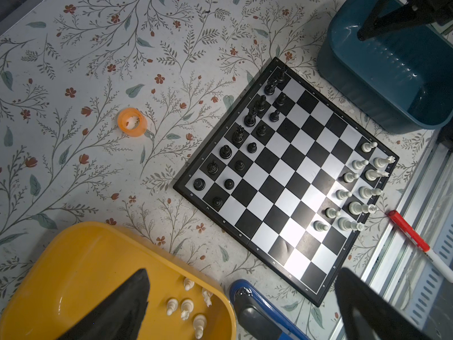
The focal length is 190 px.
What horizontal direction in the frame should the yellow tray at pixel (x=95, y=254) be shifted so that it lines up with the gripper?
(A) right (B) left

(A) right

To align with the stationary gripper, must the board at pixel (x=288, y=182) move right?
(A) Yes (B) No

(B) No

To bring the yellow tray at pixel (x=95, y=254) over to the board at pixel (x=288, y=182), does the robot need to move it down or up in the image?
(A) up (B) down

(A) up

